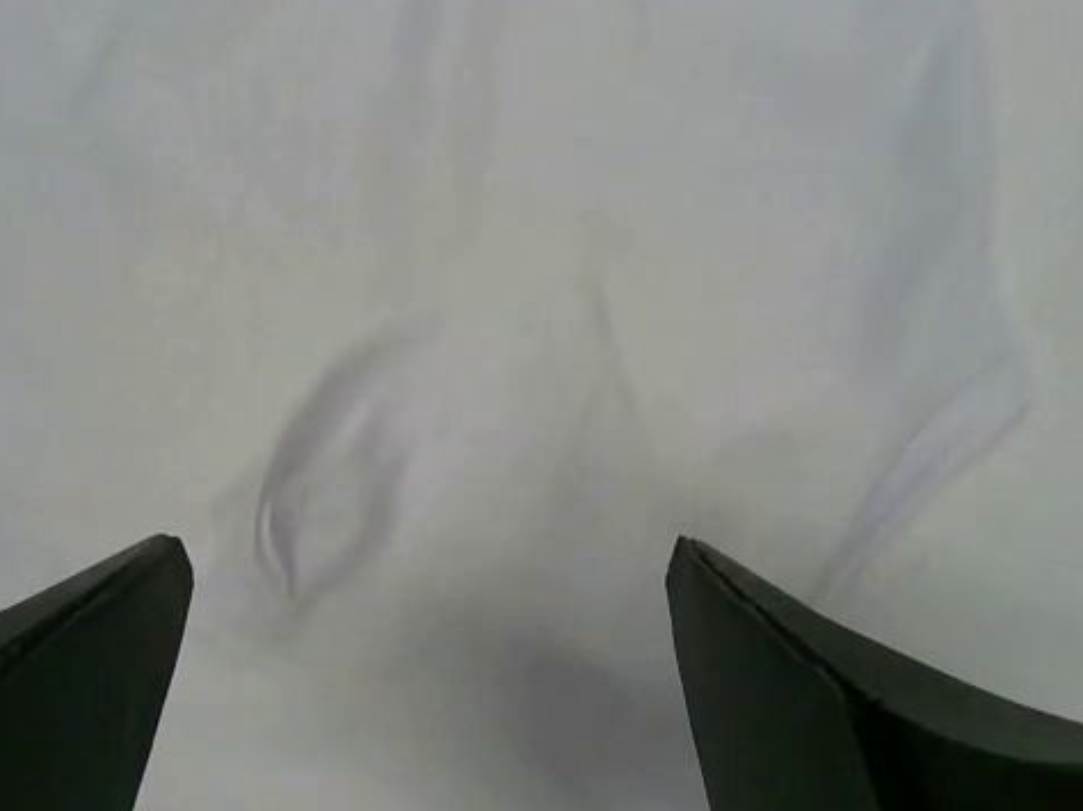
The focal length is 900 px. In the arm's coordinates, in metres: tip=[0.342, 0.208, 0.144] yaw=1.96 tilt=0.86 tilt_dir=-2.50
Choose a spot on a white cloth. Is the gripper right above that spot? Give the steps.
White cloth: at (618, 183)
Going straight down, the gripper lands at: (563, 491)
Offset right in the picture ~ 0.015 m
Offset up in the picture ~ 0.091 m
Picture right, in the arm's axes = (cos(yaw), sin(yaw)) = (cos(1.96), sin(1.96)) = (-0.379, 0.925)
Picture up, in the arm's axes = (-sin(yaw), cos(yaw)) = (-0.925, -0.379)
Move = offset right * picture right + offset up * picture up = 0.015 * (-0.379, 0.925) + 0.091 * (-0.925, -0.379) = (-0.090, -0.021) m
Goal = tip + move = (0.342, 0.208) + (-0.090, -0.021) = (0.252, 0.187) m
Distance to move = sqrt((-0.090)**2 + (-0.021)**2) = 0.092 m
Lined up (within 0.02 m)? 0.092 >= 0.02, so no
